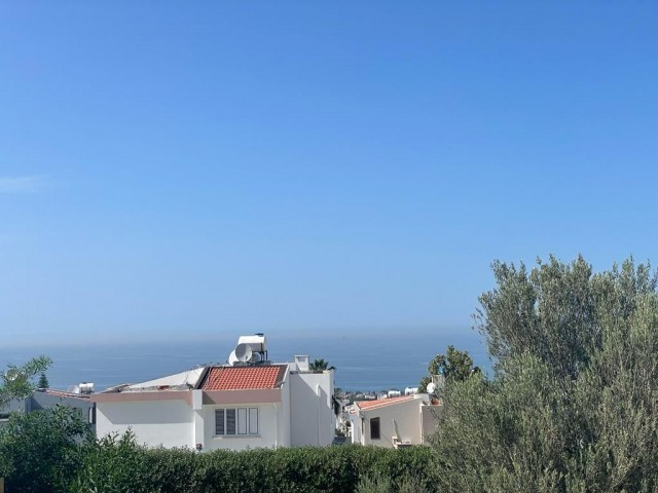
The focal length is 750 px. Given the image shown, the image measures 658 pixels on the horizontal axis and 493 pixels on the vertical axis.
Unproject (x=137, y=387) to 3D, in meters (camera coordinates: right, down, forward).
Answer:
(-6.79, 5.01, 26.39)

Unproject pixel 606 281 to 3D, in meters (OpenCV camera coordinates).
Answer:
(5.53, 0.71, 14.88)

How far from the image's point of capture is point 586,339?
578 inches

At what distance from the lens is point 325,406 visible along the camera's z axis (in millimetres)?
26906

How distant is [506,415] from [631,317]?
3194 millimetres

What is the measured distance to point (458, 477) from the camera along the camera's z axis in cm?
1415

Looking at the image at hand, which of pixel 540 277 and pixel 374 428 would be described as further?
pixel 374 428

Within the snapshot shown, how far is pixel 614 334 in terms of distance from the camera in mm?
13469

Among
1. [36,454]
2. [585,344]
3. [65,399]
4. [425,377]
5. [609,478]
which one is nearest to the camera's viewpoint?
[609,478]

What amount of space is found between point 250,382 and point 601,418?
13.9 meters

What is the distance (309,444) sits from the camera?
2661 centimetres

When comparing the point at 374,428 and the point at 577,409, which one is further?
the point at 374,428

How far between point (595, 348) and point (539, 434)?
2.22 meters

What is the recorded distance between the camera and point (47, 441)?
1762 cm

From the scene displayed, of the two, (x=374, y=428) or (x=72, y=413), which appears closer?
(x=72, y=413)

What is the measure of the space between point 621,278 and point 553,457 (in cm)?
412

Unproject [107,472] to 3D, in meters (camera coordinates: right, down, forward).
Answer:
(-5.04, 5.15, 16.94)

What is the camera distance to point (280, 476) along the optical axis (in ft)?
59.3

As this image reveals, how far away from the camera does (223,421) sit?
23.9 metres

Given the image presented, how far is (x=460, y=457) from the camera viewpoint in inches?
561

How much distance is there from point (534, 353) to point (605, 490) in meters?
3.24

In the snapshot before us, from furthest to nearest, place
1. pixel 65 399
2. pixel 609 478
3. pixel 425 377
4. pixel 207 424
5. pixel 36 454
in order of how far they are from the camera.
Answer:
1. pixel 425 377
2. pixel 65 399
3. pixel 207 424
4. pixel 36 454
5. pixel 609 478

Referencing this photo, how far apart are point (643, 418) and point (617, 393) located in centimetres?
65
